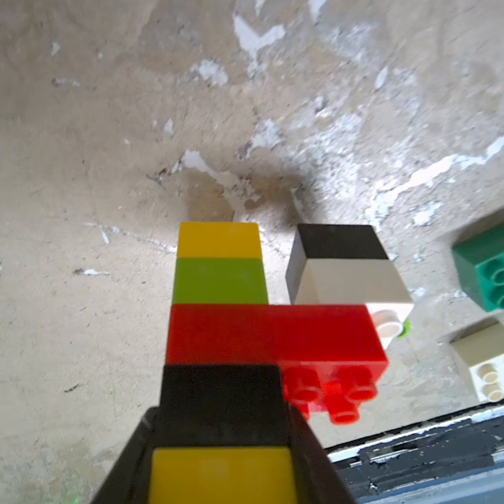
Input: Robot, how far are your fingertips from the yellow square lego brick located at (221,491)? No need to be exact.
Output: Roughly 0.03 meters.
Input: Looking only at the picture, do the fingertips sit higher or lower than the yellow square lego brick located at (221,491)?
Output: Higher.
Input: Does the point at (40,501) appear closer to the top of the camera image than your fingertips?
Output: No.
